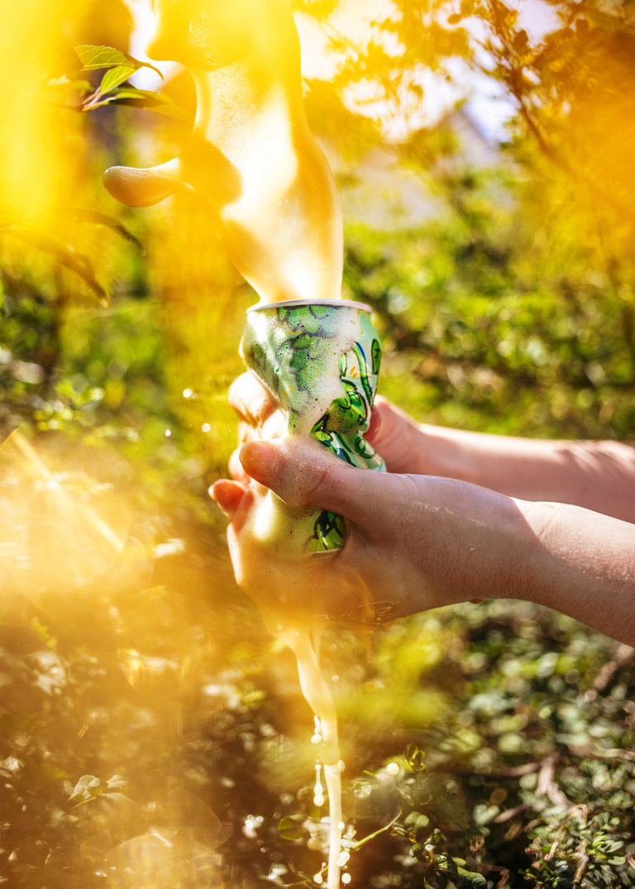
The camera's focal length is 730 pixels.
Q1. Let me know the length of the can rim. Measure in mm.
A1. It's about 55mm long.

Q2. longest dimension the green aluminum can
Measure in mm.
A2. Around 112mm, longest side.

